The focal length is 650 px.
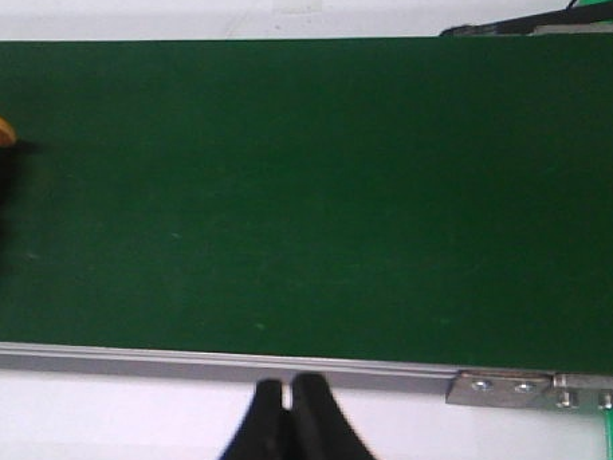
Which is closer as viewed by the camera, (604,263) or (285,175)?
(604,263)

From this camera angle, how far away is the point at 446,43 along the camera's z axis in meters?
0.295

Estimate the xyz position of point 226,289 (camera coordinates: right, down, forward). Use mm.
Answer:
(-32, 24, 263)

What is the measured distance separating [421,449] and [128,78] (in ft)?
0.709

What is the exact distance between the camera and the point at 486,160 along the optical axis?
273 mm

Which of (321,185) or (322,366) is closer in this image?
(322,366)

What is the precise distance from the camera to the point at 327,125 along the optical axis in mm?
286

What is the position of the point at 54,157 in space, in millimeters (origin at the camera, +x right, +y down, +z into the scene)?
(-112, -32, 293)

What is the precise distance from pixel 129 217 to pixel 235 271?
0.175 ft

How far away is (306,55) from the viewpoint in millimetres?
300

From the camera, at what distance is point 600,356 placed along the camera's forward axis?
9.43 inches

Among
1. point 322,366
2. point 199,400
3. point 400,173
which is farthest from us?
point 199,400

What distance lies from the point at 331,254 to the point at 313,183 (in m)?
0.033

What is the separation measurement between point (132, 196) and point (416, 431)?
0.165 metres

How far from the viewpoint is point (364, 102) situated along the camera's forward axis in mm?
289

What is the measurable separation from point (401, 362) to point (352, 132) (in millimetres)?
101

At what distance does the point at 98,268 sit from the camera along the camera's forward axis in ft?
0.892

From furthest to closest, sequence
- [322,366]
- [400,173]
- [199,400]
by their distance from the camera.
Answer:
[199,400] → [400,173] → [322,366]

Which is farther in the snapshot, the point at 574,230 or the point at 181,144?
the point at 181,144

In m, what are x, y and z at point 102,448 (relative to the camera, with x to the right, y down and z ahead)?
(-0.098, 0.105, 0.312)

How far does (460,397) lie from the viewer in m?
0.278

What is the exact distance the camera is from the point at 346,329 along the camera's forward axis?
0.252 meters

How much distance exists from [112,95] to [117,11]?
0.125 meters
